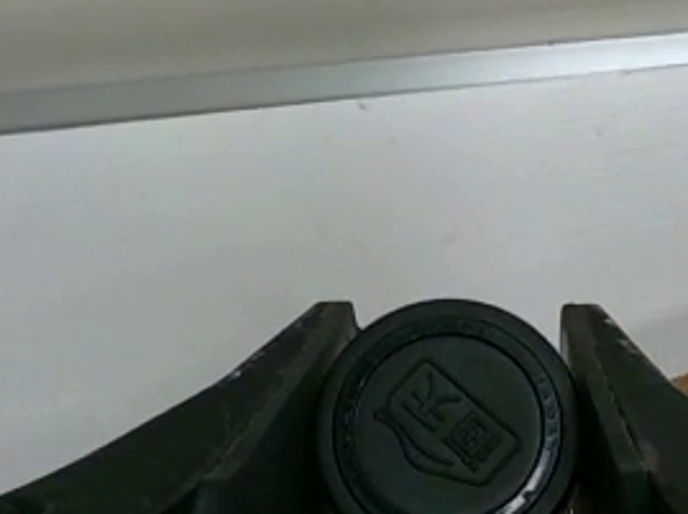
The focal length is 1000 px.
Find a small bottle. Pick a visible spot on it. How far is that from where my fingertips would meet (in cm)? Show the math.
Where the fingertips would meet: pixel (455, 327), depth ≈ 14.9 cm
Small bottle: pixel (446, 418), depth ≈ 10.9 cm
Ahead = object depth - fingertip depth = 10.9 - 14.9 = -4.0 cm
Right of the fingertips ≈ 0.0 cm
Down from the fingertips ≈ 0.5 cm
Straight-line distance = √(ahead² + right² + down²) = √((-4.0)² + 0.0² + 0.5²) = 4.0 cm
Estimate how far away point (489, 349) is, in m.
0.112
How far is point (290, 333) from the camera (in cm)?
13.1
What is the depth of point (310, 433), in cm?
11.4
